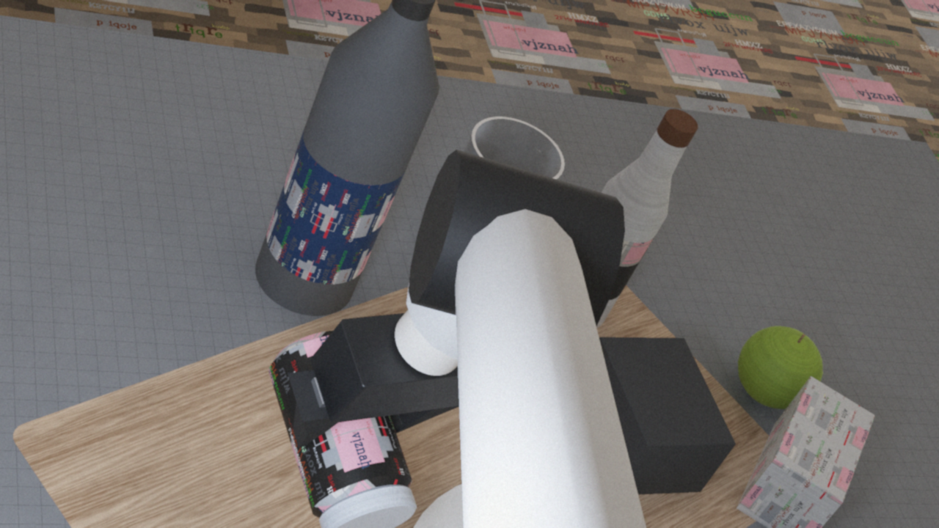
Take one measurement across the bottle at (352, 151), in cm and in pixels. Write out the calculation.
Actual span ≈ 8.6 cm
Opposite edges: (302, 133), (405, 171)
Span in pixels = √((405 − 302)² + (171 − 133)²) = 110 px
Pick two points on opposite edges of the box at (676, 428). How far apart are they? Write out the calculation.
Actual span ≈ 13.5 cm
Opposite edges: (654, 337), (692, 492)
Span in pixels = √((692 − 654)² + (492 − 337)²) = 160 px
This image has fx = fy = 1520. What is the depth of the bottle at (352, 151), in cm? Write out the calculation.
Depth = focal length × actual span ÷ span in pixels = 1520 × 8.6 ÷ 110 = 118.8 cm
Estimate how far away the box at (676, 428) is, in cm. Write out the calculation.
Depth = focal length × actual span ÷ span in pixels = 1520 × 13.5 ÷ 160 = 128.2 cm
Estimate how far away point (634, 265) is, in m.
1.358
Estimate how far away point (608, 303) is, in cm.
138.5
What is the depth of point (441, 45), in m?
2.741
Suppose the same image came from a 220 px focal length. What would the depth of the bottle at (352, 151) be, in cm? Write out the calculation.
Depth = focal length × actual span ÷ span in pixels = 220 × 8.6 ÷ 110 = 17.2 cm
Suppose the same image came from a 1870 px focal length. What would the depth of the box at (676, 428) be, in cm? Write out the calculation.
Depth = focal length × actual span ÷ span in pixels = 1870 × 13.5 ÷ 160 = 157.8 cm
